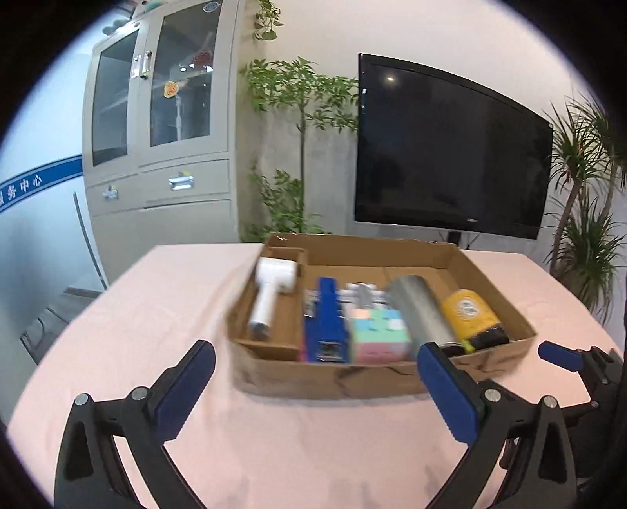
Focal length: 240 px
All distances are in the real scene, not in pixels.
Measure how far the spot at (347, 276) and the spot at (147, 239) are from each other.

864 mm

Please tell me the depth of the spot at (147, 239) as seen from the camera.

860 mm

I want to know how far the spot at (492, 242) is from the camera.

1022 mm

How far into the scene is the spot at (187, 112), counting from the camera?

668 mm

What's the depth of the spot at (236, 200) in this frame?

808 mm

